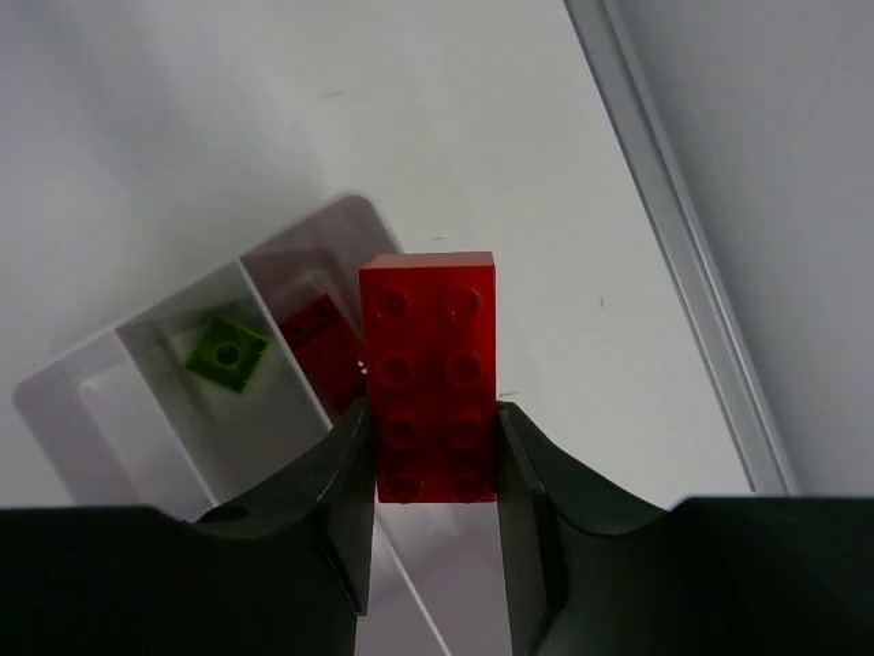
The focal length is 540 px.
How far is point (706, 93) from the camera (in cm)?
36.7
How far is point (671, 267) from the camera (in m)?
0.385
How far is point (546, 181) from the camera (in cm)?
35.4
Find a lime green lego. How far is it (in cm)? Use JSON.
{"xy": [226, 356], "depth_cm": 26.9}
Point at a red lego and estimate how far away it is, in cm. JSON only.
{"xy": [426, 304], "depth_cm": 12.5}
